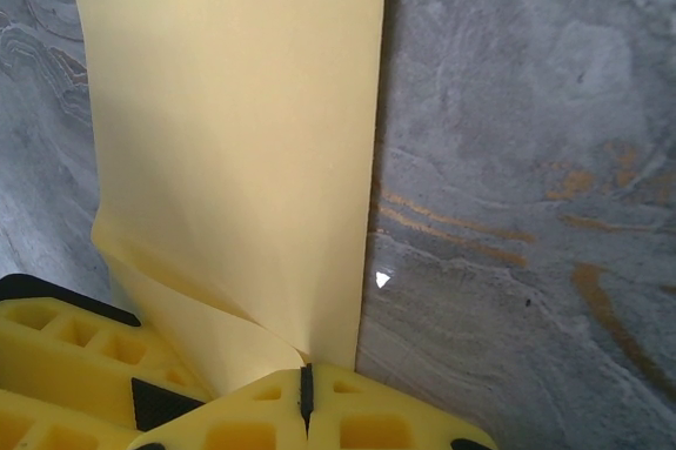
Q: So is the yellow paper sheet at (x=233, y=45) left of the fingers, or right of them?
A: Left
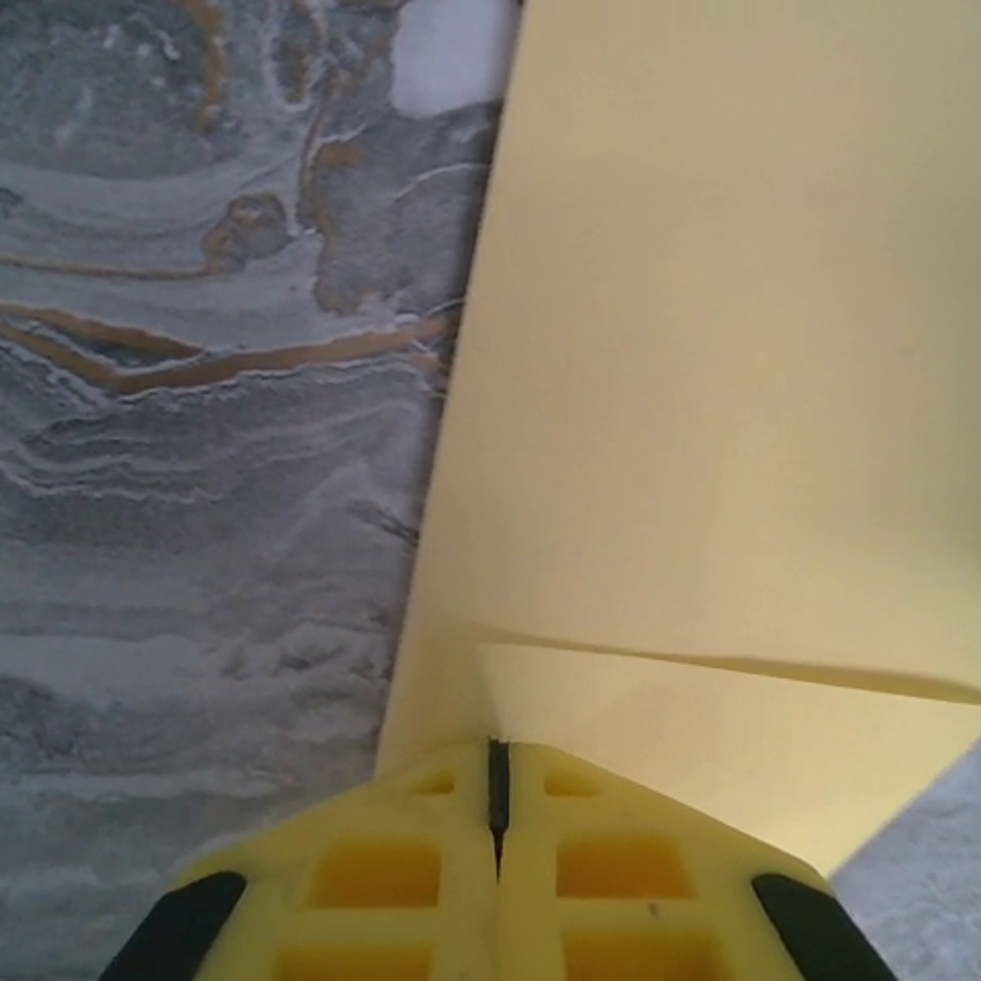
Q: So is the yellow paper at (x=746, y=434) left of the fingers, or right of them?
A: Right
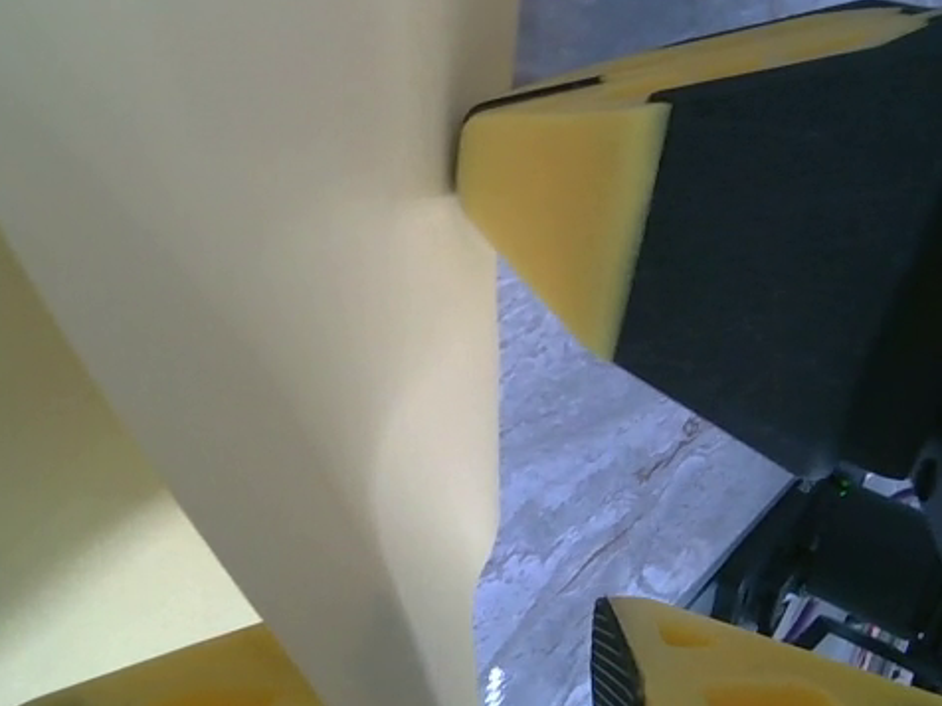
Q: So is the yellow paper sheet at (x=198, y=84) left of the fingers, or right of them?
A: Left
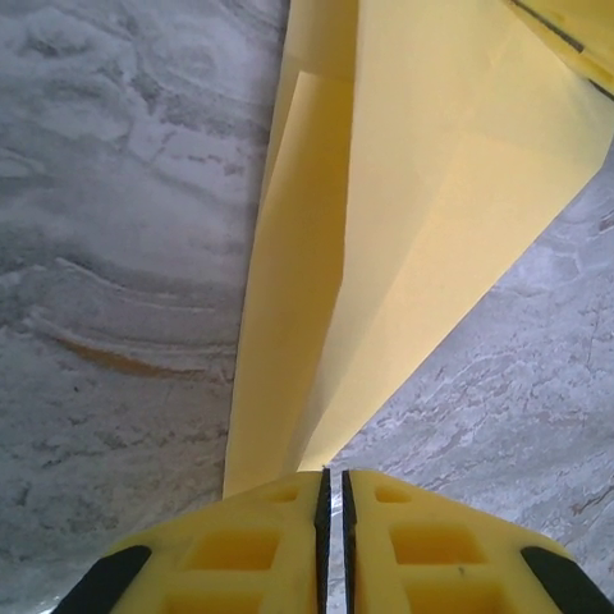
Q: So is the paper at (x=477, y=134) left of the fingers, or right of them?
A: Right
